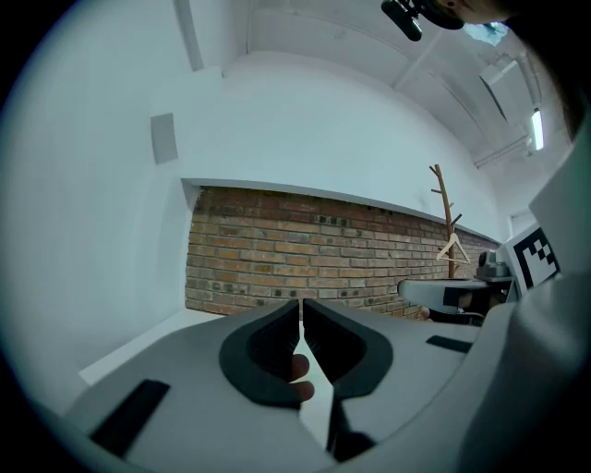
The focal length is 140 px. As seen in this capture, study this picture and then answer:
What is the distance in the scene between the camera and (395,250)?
0.821 meters

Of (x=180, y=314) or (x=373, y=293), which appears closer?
(x=180, y=314)

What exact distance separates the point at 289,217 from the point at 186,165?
592mm

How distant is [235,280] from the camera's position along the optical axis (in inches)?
25.61

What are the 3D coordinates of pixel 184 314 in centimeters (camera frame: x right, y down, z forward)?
(-55.1, 40.4, 51.8)

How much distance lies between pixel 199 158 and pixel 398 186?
111.2cm

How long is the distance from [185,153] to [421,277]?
1693 millimetres

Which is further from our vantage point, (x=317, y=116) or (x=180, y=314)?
(x=317, y=116)

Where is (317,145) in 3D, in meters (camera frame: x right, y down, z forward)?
(0.109, -0.458, 0.663)

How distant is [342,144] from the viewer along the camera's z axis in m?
0.692

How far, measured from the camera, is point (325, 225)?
77.1cm

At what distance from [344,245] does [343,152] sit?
1.695 feet

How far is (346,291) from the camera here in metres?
0.724

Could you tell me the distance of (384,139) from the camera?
0.769 m

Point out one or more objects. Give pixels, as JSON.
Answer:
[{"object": "wooden coat stand", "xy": [448, 216]}]

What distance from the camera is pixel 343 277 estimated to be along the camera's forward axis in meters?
0.735

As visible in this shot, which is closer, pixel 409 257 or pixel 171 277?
pixel 171 277

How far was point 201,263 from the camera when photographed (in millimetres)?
635
